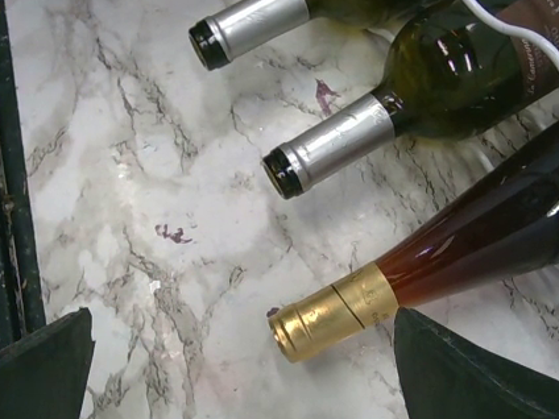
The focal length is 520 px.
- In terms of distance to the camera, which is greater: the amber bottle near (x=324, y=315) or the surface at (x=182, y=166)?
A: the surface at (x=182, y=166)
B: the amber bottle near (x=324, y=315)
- A
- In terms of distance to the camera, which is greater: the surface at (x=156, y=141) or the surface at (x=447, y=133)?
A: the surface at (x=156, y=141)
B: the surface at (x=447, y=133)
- A
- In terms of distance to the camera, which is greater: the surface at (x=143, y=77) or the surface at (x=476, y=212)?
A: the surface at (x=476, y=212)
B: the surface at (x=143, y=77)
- B
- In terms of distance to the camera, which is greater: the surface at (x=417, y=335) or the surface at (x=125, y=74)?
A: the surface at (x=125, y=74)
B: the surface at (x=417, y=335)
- A
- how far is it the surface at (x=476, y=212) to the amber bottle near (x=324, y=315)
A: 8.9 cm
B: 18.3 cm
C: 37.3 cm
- A
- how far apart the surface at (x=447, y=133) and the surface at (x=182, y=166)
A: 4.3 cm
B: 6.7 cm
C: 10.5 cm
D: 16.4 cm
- D
